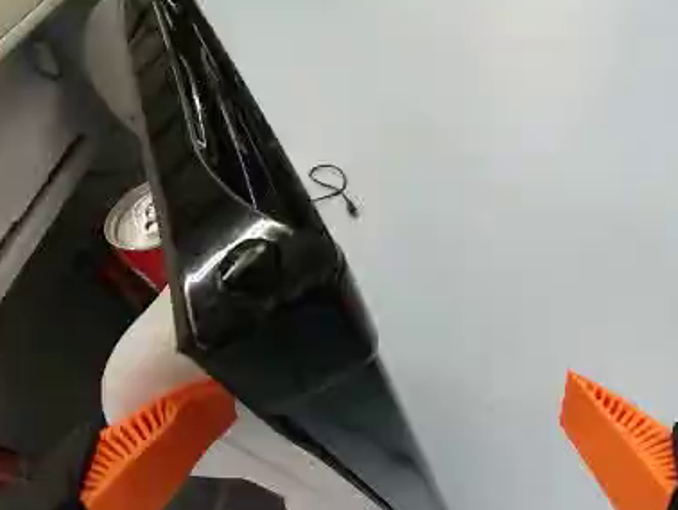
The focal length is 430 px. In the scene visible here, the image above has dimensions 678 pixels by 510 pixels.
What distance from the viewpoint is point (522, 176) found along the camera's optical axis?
1186 mm

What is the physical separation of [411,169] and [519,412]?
31.80 inches

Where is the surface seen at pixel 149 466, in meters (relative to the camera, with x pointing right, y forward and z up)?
(-0.056, 0.130, -0.063)

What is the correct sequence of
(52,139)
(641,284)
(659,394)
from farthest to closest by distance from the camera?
(641,284) > (659,394) > (52,139)

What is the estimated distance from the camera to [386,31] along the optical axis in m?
1.97

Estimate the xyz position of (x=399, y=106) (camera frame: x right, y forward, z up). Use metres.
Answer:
(0.224, 1.571, 0.532)

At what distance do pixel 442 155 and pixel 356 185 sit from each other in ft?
0.95

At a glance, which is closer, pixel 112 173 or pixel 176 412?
pixel 176 412

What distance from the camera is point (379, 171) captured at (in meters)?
1.37

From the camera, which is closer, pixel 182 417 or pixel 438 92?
pixel 182 417

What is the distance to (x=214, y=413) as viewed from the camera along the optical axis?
0.560 ft

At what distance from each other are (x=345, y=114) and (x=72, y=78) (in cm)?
123.9

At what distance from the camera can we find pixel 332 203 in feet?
4.33

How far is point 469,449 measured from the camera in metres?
0.75

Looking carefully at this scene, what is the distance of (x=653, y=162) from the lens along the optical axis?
3.562 feet

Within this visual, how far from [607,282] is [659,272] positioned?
120 millimetres

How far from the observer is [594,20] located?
5.287 ft

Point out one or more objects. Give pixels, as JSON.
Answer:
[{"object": "red metal can", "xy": [140, 263]}]
